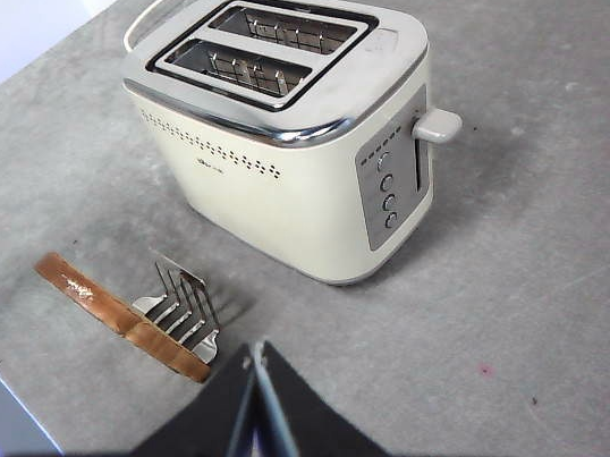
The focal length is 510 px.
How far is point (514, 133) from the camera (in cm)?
51.3
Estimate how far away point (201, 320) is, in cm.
47.3
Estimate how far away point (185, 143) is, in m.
0.426
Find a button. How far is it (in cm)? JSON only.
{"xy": [384, 159], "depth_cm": 36.3}
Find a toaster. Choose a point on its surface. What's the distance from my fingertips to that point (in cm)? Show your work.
Where the fingertips would meet: at (260, 379), depth ≈ 12.3 cm
Toaster: at (288, 111), depth ≈ 33.6 cm
Ahead = object depth − fingertip depth = 33.6 − 12.3 = 21.3 cm
Right of the fingertips ≈ 2.0 cm
Down from the fingertips ≈ -12.5 cm
Straight-line distance = √(ahead² + right² + down²) = √(21.3² + 2.0² + (-12.5)²) = 24.8 cm
